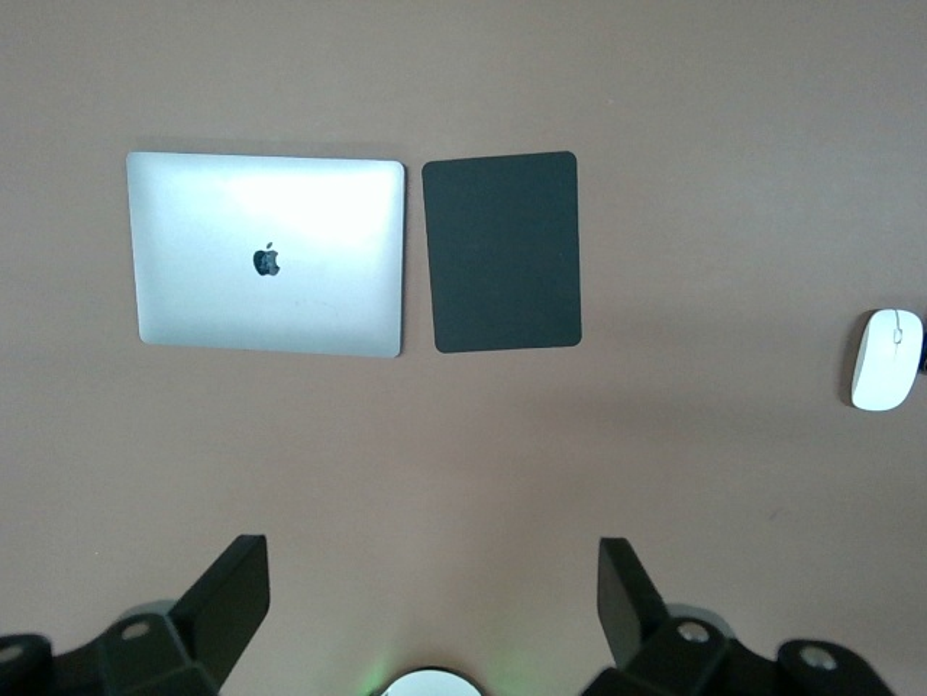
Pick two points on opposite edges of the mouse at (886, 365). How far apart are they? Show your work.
Real size ≈ 11.4 cm
Edge pixels: (878, 411), (898, 308)
Size in pixels = √((898 − 878)² + (411 − 308)²) = 105 px
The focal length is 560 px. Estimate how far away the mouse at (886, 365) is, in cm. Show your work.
Depth = focal length × real size / size in pixels = 560 × 11.4 / 105 = 60.8 cm
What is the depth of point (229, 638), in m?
0.13
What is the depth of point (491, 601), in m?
0.70
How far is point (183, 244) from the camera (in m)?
0.62
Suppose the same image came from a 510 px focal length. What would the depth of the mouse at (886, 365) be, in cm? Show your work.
Depth = focal length × real size / size in pixels = 510 × 11.4 / 105 = 55.4 cm
